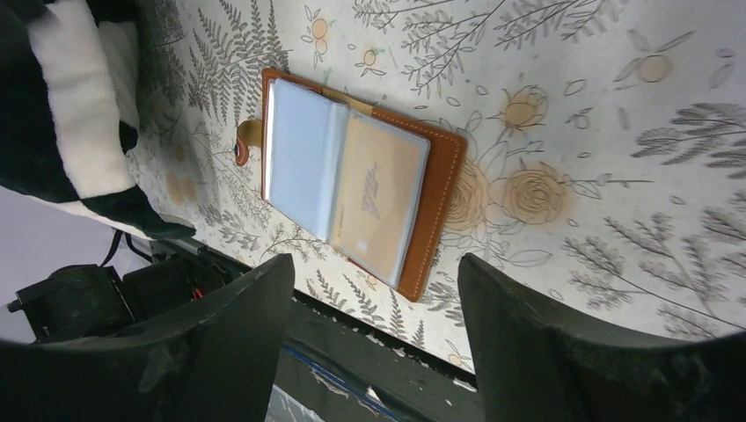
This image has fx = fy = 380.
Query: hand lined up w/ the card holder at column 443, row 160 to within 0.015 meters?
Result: no
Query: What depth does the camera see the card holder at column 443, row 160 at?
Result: about 0.192 meters
